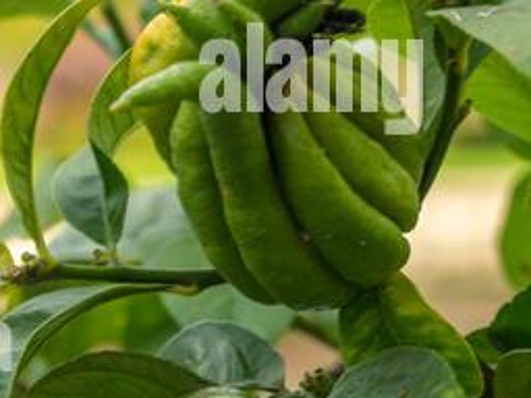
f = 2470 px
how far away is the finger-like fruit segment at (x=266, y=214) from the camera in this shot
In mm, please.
651
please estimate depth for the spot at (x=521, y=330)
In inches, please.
29.2
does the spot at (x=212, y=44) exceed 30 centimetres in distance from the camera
yep
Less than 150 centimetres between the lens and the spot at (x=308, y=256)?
yep
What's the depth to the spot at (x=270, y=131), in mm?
650
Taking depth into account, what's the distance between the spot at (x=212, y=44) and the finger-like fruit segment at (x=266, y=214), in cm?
4.8
